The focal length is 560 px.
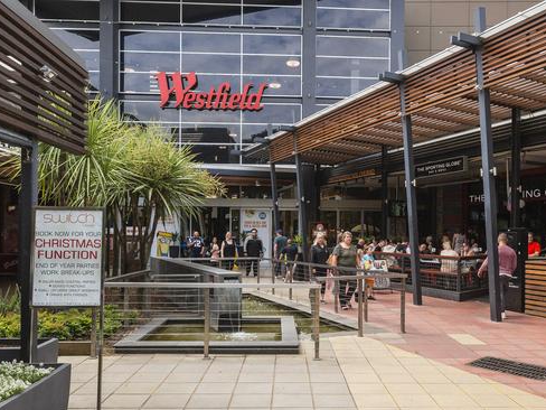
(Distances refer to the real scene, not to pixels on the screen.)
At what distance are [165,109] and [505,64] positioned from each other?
17061mm

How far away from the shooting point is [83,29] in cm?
2360

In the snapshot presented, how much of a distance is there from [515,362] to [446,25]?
2073 centimetres

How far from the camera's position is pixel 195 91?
23.5m

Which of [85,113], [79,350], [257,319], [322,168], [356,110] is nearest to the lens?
[85,113]

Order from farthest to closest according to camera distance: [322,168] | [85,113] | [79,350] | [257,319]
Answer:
[322,168] → [257,319] → [79,350] → [85,113]

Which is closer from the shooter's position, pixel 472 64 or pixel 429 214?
pixel 472 64

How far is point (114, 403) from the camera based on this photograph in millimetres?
5159

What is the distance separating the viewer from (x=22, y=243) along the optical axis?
4.66 m

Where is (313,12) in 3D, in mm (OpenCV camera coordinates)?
(1742, -8157, 23616)

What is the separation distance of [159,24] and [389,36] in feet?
32.0

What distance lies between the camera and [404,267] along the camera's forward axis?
13335 mm

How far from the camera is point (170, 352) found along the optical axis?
7.15 metres

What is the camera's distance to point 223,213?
23.3 m

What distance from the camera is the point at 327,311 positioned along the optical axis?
33.0ft

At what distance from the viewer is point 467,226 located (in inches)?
874

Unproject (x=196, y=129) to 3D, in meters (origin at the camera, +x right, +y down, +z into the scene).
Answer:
(-3.20, -3.17, 23.52)

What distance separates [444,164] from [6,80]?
11549 millimetres

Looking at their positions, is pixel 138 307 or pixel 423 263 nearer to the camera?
pixel 138 307

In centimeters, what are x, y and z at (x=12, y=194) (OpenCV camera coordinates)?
(-988, -40, 2167)

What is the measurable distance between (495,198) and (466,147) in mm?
4787

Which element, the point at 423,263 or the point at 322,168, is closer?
the point at 423,263

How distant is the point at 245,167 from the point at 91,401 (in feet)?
55.5
